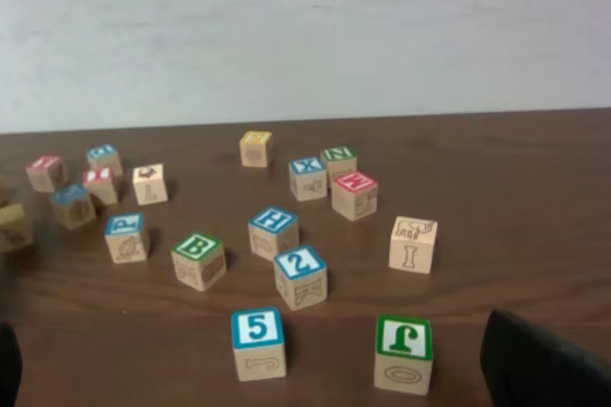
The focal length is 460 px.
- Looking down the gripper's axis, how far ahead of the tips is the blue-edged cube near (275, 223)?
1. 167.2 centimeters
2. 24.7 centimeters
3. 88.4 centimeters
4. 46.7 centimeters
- 2
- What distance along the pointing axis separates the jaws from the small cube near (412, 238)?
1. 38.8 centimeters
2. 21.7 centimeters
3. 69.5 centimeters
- 2
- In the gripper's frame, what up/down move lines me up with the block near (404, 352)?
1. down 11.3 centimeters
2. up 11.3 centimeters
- 1
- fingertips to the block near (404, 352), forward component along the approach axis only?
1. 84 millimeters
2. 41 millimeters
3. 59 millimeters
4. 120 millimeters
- 4
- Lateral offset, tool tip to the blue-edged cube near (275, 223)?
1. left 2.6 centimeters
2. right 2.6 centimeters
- 2
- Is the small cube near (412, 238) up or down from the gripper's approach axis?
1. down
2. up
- 1
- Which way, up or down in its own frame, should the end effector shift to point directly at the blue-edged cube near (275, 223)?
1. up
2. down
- 2
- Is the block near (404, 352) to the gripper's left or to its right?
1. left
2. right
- 2
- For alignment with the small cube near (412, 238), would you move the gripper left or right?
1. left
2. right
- 2
